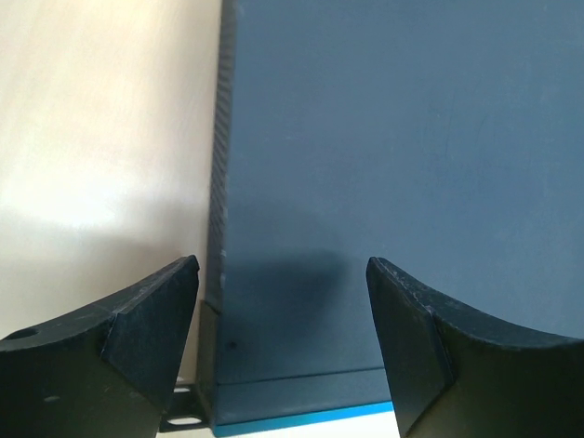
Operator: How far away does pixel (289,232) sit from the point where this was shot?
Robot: 6.6 in from the camera.
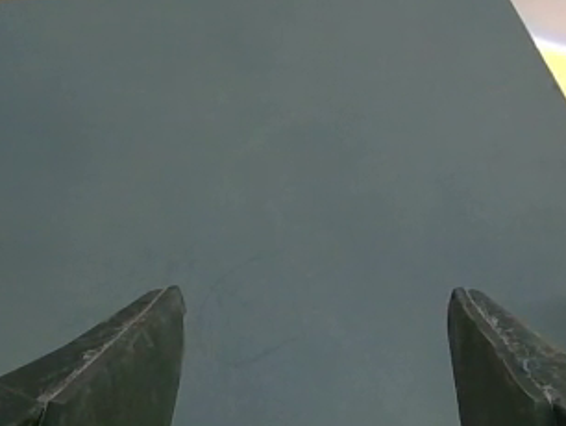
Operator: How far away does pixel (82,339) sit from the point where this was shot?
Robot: 4.5 in from the camera.
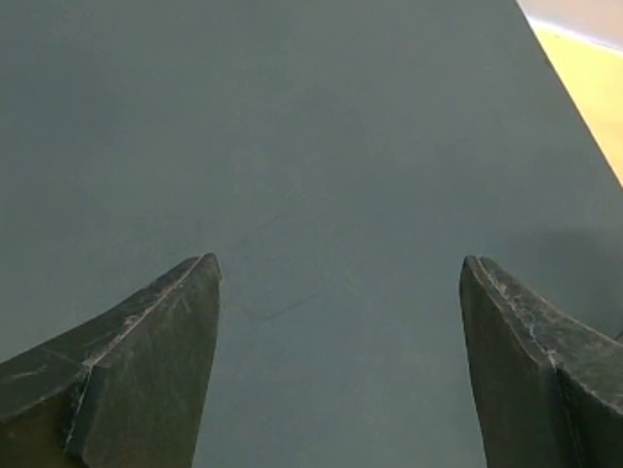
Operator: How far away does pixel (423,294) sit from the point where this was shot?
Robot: 12.6 in from the camera.
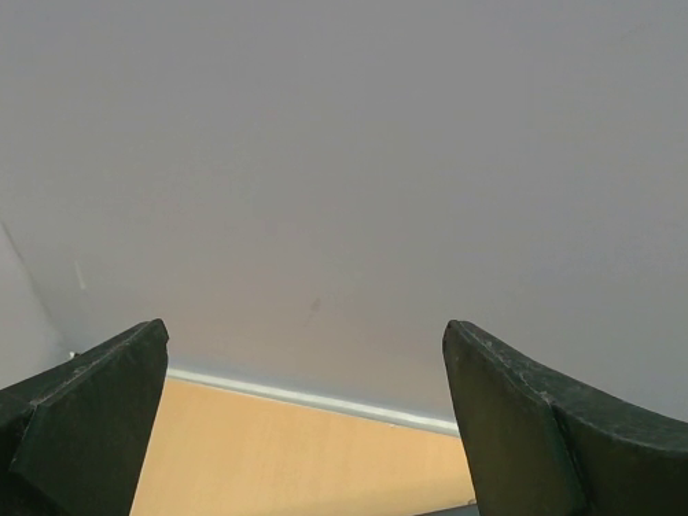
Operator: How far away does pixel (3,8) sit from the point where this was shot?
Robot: 9.1 in from the camera.
